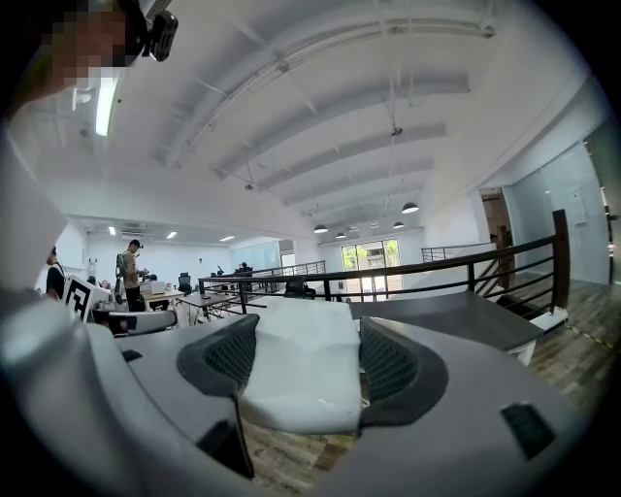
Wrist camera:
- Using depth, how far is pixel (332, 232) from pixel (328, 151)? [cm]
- 444 centimetres
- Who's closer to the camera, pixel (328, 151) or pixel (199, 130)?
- Pixel (199, 130)
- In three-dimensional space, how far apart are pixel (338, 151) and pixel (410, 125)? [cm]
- 190 centimetres
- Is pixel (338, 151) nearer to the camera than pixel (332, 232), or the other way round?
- Pixel (338, 151)
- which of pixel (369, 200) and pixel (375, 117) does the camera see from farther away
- Pixel (369, 200)
